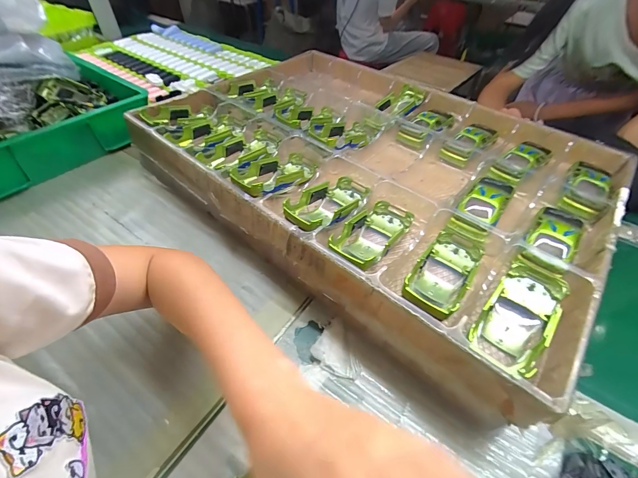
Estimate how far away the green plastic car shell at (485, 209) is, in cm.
39.0
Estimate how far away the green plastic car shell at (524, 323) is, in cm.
29.1
